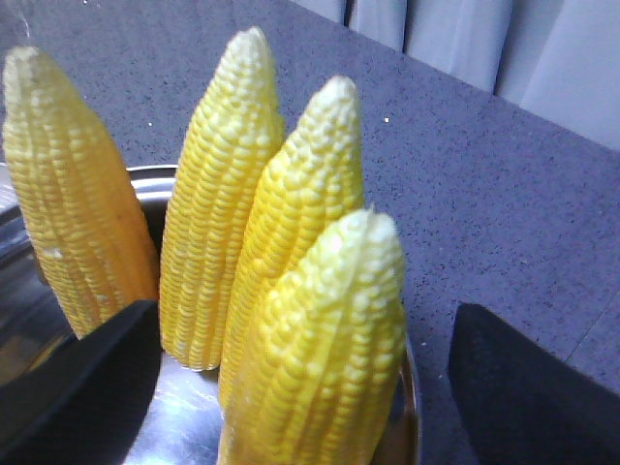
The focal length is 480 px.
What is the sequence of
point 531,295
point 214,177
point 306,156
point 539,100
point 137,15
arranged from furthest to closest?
point 137,15 → point 539,100 → point 531,295 → point 214,177 → point 306,156

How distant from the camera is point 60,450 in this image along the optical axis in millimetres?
74

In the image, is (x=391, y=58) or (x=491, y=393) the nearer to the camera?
(x=491, y=393)

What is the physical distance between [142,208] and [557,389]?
216 mm

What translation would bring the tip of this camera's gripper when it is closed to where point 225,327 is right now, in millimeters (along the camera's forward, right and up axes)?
(112, -41, -24)

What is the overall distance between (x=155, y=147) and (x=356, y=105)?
1.187 feet

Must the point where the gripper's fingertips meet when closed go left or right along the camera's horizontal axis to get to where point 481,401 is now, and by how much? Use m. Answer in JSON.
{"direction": "right", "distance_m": 0.037}

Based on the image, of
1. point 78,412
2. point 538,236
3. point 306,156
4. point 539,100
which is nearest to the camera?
point 78,412

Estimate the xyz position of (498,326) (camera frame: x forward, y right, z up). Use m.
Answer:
(0.104, 0.041, -0.024)

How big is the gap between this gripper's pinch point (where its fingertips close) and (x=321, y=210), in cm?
4.8

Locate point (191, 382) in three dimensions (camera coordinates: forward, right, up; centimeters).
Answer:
(26.9, -6.6, -9.2)

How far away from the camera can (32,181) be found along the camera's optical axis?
7.20 inches

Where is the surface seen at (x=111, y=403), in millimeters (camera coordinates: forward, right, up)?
(93, -38, -36)

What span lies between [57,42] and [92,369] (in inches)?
25.55

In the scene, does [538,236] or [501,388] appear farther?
[538,236]

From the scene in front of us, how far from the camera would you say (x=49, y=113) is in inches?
6.81

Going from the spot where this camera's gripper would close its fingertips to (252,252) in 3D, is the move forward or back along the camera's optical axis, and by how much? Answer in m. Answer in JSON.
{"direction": "forward", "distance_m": 0.054}

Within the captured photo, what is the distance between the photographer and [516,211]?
398mm

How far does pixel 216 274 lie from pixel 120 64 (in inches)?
17.87

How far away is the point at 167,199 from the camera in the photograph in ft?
0.82

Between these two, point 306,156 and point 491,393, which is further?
point 306,156

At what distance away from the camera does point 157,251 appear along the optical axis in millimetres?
250

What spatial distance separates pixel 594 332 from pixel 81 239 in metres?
0.32

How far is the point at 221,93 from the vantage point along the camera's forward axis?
172 millimetres

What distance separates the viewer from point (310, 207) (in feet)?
0.51

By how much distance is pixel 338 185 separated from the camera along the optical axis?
0.511 ft

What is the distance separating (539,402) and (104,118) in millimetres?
511
